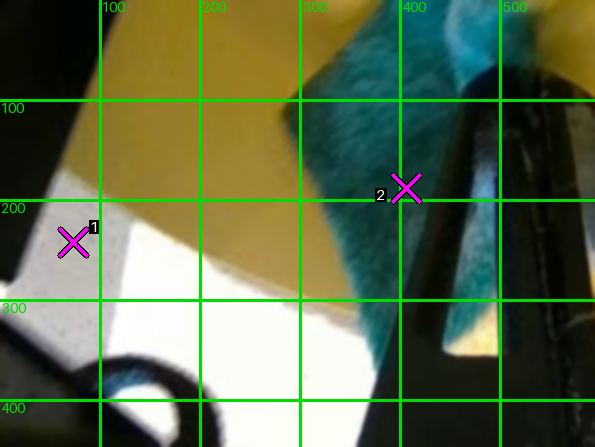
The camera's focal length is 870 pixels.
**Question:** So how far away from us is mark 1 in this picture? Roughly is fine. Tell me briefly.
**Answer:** Close to 40 cm.

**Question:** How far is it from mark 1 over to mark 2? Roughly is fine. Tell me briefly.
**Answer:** I'd say 28 cm.

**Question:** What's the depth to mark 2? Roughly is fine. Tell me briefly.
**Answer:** It's about 14 cm away.

